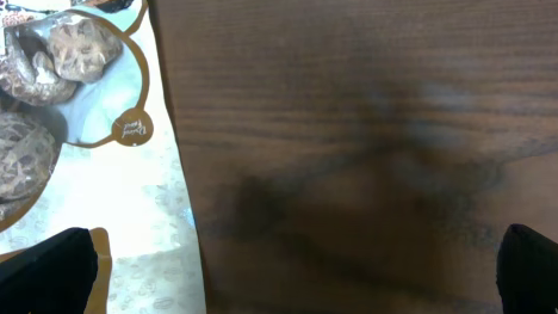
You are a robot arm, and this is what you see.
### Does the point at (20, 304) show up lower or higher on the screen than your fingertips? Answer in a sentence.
In the picture, the point at (20, 304) appears lower than the fingertips.

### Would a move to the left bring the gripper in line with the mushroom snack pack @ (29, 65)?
yes

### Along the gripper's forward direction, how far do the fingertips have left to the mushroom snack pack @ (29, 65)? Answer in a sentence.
I'd say 13.4 centimeters.

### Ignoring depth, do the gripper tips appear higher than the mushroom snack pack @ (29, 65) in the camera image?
No.

